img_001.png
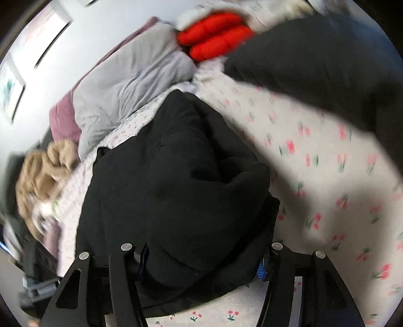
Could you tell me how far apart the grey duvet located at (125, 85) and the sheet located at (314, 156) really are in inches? That's roughly 32.6in.
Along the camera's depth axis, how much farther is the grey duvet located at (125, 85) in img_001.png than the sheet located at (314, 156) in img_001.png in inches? Close to 20.3in.
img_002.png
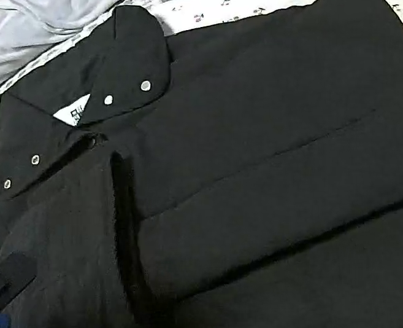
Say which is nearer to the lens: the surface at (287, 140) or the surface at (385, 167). Pretty sure it's the surface at (385, 167).
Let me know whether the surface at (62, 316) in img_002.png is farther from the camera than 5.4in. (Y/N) Y
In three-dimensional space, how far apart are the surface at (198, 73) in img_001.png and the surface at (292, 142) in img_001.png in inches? Roughly 22.3in in a straight line.
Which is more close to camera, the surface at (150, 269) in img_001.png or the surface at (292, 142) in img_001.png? That would be the surface at (150, 269) in img_001.png.
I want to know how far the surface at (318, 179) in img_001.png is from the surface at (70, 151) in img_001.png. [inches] Somewhere around 41.9in.
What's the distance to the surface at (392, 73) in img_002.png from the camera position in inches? 10.1in.
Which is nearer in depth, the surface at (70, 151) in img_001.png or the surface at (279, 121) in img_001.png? It's the surface at (279, 121) in img_001.png.
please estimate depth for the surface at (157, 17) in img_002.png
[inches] It's roughly 17.6in from the lens.
